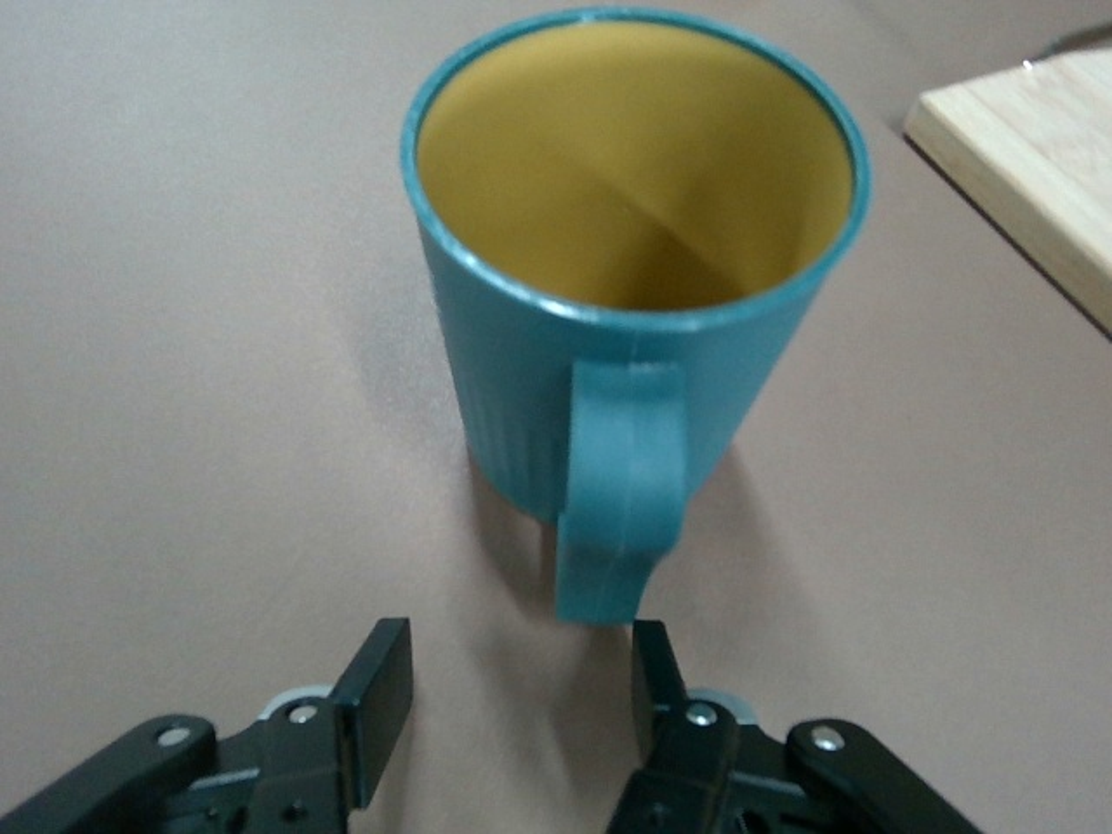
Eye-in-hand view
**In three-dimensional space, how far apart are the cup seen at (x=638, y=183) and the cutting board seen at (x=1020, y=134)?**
Roughly 18.6 cm

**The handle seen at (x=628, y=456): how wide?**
Roughly 1.7 cm

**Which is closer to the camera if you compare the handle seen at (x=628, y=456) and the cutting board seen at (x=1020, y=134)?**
The handle

